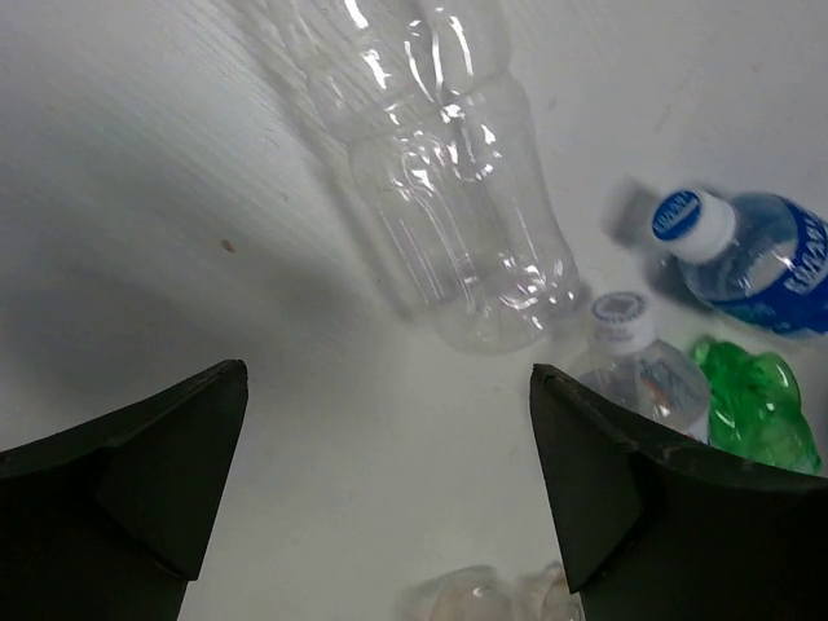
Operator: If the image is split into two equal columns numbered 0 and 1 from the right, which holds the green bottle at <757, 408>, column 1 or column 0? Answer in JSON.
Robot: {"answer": "column 0"}
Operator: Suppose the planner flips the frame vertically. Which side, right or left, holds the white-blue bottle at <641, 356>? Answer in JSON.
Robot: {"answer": "right"}
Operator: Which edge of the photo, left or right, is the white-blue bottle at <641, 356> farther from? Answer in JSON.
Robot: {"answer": "left"}
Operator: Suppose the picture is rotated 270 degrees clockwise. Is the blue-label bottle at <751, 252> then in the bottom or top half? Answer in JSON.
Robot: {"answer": "top"}
